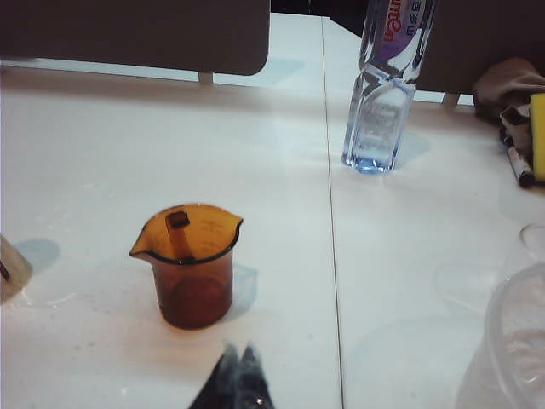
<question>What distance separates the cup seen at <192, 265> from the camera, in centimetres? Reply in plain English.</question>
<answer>21.6 centimeters.</answer>
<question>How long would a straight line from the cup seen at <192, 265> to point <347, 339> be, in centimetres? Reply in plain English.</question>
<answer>Around 11.5 centimeters.</answer>
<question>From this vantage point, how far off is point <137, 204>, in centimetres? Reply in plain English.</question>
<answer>Around 36.2 centimeters.</answer>
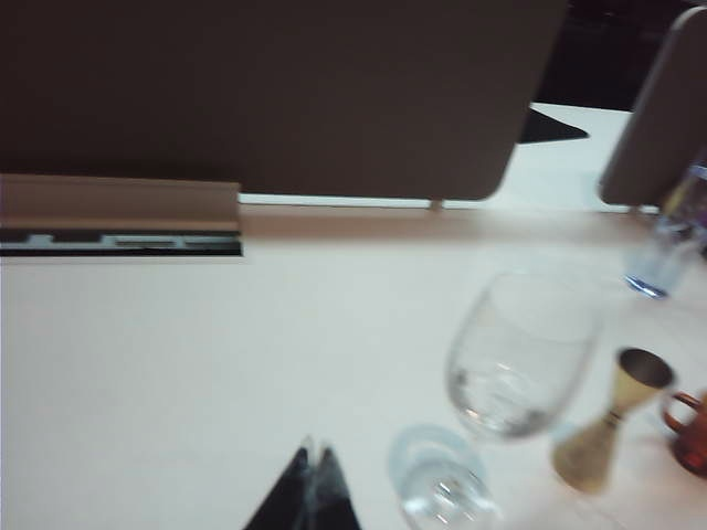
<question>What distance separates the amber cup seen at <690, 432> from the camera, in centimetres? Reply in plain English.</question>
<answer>45.1 centimeters.</answer>
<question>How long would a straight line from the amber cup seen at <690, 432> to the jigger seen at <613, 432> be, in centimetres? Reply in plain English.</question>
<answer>Around 10.9 centimeters.</answer>
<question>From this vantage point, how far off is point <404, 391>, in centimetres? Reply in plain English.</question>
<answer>Around 47.5 centimeters.</answer>
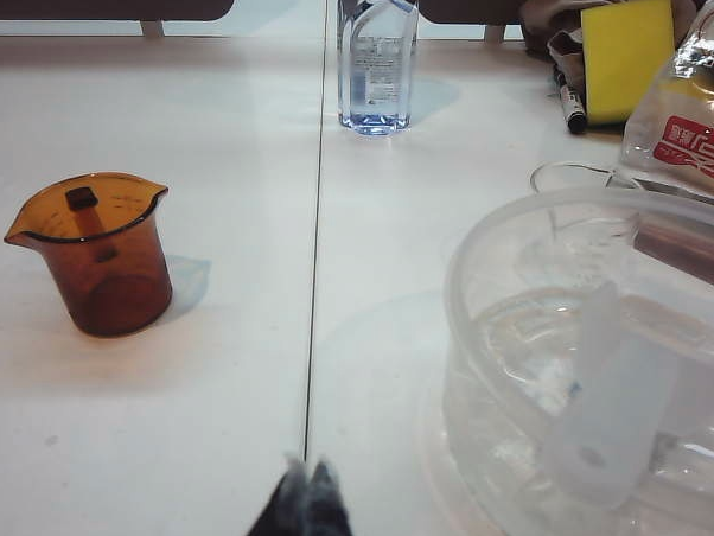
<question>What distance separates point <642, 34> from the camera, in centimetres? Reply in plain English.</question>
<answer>43.8 centimeters.</answer>
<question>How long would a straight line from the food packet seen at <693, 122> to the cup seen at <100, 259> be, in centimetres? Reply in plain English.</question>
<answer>Around 34.7 centimeters.</answer>
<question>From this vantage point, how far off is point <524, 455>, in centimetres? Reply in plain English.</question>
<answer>Around 20.1 centimeters.</answer>
